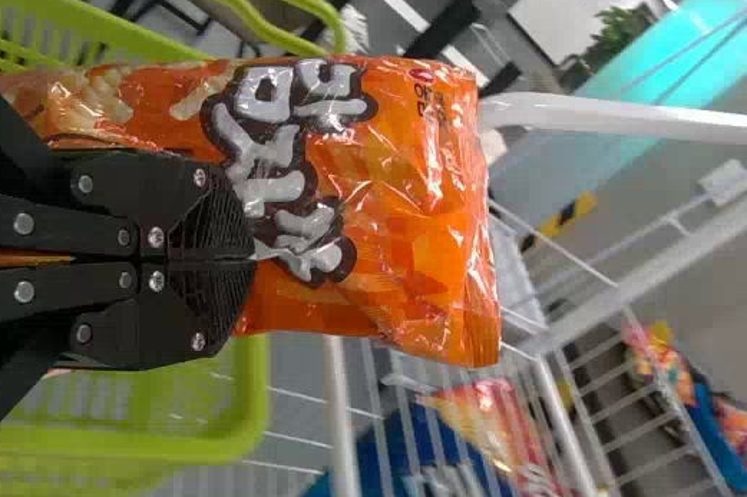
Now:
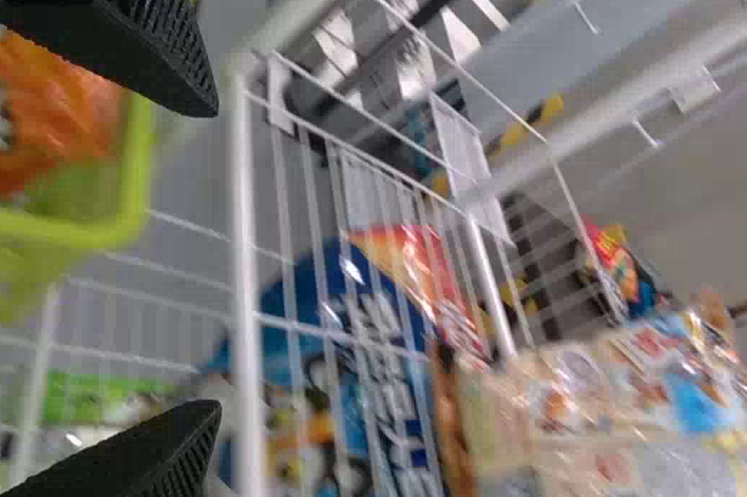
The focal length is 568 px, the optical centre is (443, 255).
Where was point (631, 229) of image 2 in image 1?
[677, 326]
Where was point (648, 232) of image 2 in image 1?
[696, 329]
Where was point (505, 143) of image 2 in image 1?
[539, 242]
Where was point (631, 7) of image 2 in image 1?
hidden
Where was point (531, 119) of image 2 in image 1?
[564, 217]
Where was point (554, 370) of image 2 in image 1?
out of view
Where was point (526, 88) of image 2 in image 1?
[558, 188]
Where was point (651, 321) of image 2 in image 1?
out of view
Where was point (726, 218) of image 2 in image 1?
out of view
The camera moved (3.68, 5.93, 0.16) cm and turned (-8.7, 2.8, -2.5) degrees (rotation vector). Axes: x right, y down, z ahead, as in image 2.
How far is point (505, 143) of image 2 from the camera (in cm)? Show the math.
Same point in image 1: (539, 242)
Lens distortion: small
Without the rotation = (539, 242) rotated by (8.7, -2.8, 2.5) degrees = (514, 159)
Shift in y = 159 − 143 = 16 px
Pixels from centre = 159 − 255 = -96 px
Depth = (focal length × move down − pixels from centre × move ahead) / shift = (568 × 5.93 − (-96) × 0.16) / 16 = (3368.24 − (-15.36)) / 16 = 3383.6 / 16 = 211.5 cm
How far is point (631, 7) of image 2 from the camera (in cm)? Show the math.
Same point in image 1: hidden, so can't triangulate
Estimated depth ≈ 178.8 cm
